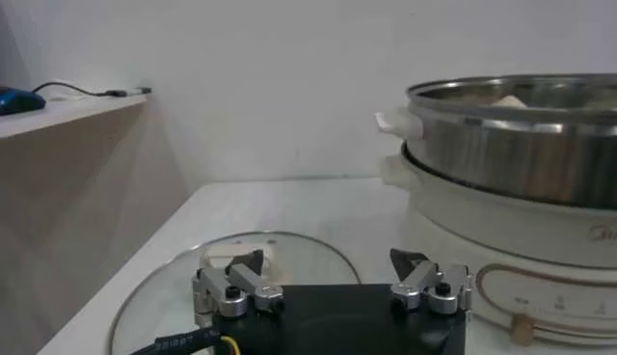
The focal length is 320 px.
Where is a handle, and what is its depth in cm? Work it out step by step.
Position in the image: (397, 122)
Endpoints: (377, 123), (422, 123)
Span in pixels = 422 - 377 = 45 px
Actual span: about 4.7 cm
Depth = focal length * actual span / span in pixels = 320 * 4.7 / 45 = 33.4 cm
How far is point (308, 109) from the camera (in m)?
0.670
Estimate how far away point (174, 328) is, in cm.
34.7
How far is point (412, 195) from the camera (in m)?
0.381
